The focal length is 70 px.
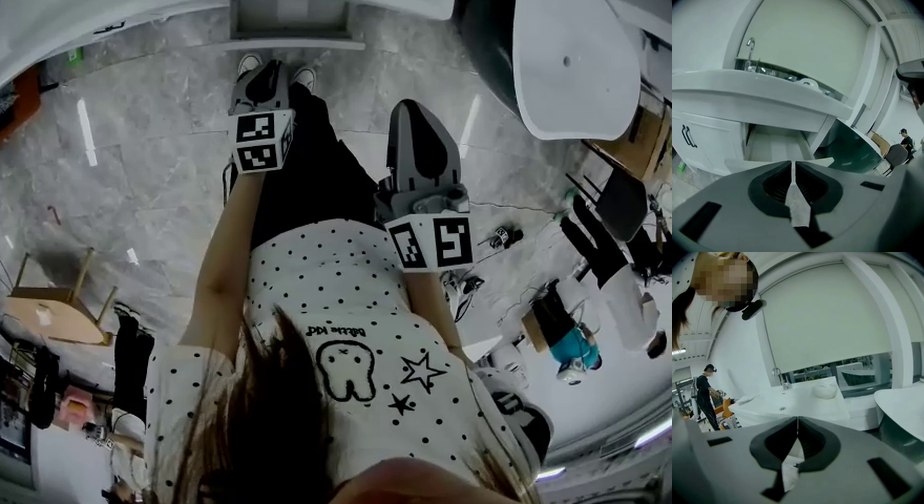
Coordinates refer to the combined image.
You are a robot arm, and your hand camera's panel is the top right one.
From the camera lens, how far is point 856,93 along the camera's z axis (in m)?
0.913

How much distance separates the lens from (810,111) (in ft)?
0.781

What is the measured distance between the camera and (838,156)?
63.4 cm

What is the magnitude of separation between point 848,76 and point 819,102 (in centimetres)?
112.1

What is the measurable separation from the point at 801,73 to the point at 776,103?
0.720m

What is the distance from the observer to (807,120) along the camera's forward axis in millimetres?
253

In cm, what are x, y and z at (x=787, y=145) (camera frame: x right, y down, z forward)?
(-5.2, 9.9, 35.6)

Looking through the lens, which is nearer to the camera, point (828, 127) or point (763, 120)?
point (763, 120)

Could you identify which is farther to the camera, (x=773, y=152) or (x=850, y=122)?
(x=850, y=122)

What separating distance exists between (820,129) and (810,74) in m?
0.721

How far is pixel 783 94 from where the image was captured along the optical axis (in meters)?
0.150

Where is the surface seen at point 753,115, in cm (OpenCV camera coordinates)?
(-12.7, -3.2, 19.0)

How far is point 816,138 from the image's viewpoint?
320 millimetres

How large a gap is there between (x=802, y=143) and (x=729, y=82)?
1.151 ft

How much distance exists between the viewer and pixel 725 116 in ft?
0.541

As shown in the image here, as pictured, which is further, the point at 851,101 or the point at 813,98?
the point at 851,101

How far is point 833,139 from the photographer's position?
27.50 inches
